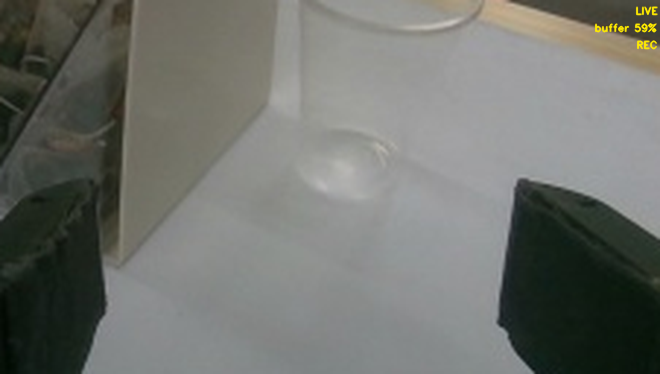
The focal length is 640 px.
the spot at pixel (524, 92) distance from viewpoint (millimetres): 364
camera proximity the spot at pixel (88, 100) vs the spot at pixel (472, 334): spot at pixel (88, 100)
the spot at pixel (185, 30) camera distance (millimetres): 218
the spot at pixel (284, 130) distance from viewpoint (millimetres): 315
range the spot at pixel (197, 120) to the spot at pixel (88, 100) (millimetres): 55
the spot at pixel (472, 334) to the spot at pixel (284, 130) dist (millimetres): 130
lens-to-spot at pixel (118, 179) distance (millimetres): 225
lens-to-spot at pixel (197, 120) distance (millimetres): 254
